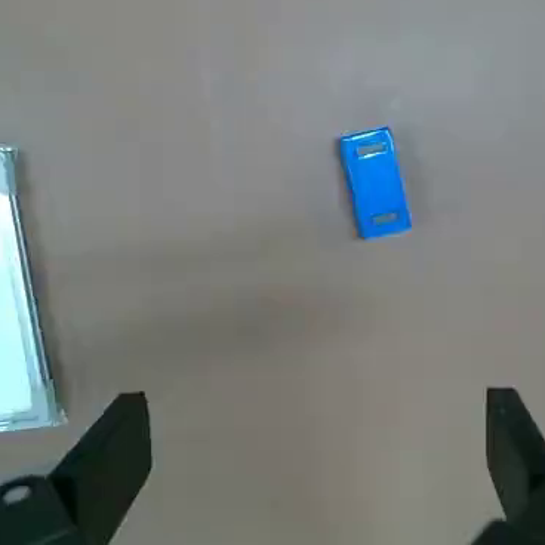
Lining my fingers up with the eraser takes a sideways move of three centimetres to the right.
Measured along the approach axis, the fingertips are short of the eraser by forty-four centimetres.
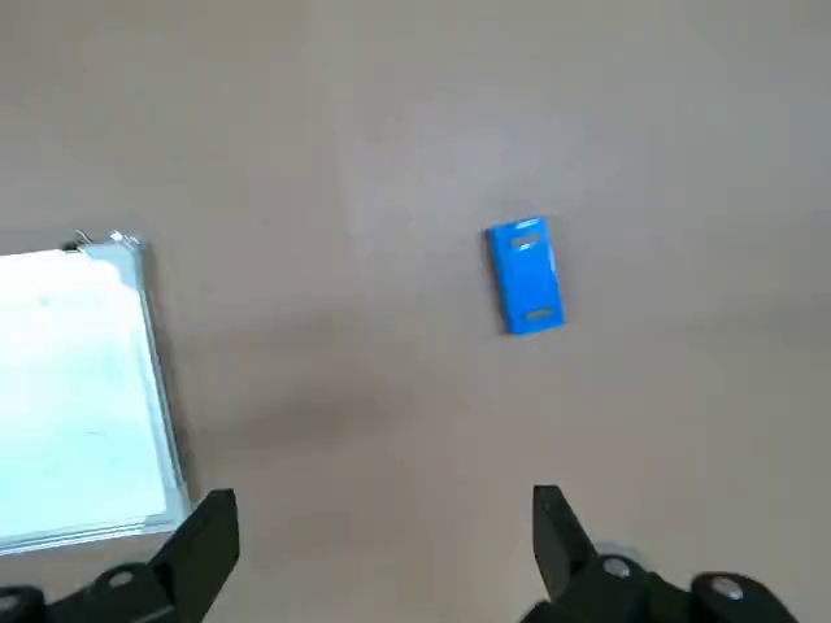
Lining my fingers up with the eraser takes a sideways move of eleven centimetres to the right.
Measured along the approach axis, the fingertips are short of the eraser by thirty-three centimetres.
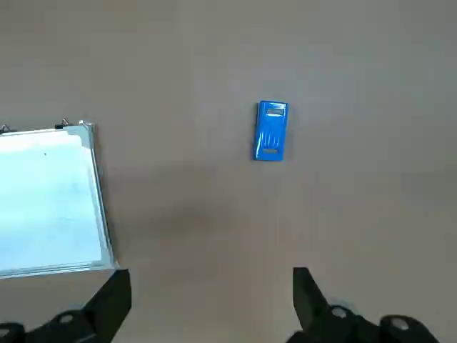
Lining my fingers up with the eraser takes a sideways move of eight centimetres to the right.
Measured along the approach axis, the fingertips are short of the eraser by thirty-seven centimetres.
